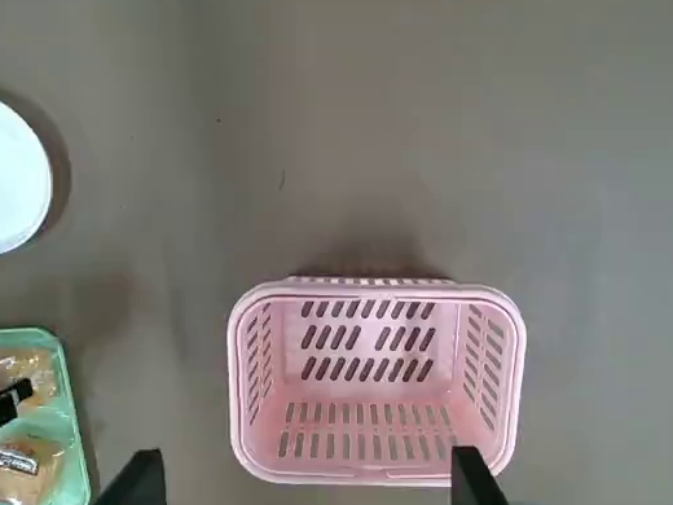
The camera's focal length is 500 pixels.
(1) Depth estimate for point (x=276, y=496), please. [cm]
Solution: about 65.4 cm
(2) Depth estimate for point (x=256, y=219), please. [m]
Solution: about 0.593 m
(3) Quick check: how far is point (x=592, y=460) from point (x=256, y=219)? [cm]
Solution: about 52.7 cm
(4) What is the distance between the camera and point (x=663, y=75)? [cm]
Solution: about 55.2 cm
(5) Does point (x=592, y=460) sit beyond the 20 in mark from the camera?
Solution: yes
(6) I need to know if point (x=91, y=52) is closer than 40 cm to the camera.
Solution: no
